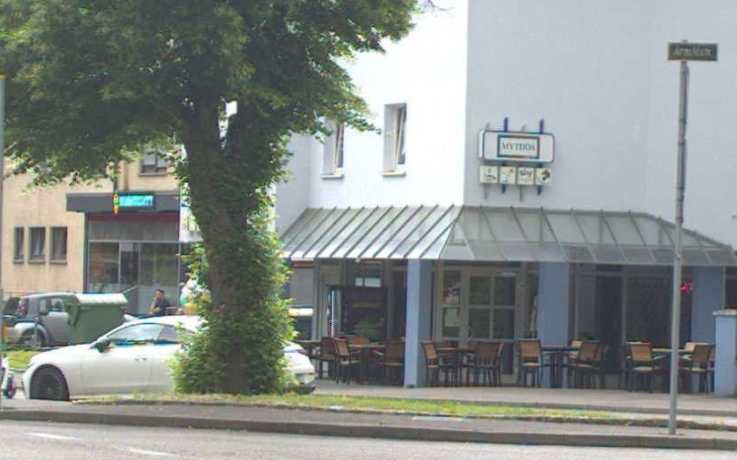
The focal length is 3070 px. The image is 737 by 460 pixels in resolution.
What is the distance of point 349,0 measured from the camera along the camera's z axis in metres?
39.6

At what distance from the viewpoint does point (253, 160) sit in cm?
3919

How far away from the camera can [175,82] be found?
37523 millimetres

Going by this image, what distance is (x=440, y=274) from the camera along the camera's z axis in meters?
58.3

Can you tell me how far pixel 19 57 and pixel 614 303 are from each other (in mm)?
28801

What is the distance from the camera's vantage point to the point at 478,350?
189ft

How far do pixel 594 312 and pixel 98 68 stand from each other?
21096 millimetres

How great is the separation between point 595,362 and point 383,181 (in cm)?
617

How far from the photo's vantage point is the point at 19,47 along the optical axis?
129 feet

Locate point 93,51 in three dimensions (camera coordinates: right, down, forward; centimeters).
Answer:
(-334, -216, 3746)

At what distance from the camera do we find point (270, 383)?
38767 mm

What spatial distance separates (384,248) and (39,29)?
20904mm

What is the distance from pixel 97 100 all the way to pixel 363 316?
25369 millimetres

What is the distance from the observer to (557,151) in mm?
56845

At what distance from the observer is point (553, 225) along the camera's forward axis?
56930mm

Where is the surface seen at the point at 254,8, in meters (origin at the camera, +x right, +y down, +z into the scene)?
(-1.34, -2.60, 36.37)

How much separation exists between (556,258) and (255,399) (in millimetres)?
24550

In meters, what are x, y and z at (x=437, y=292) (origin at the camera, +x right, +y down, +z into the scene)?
(1.31, 1.18, 58.24)
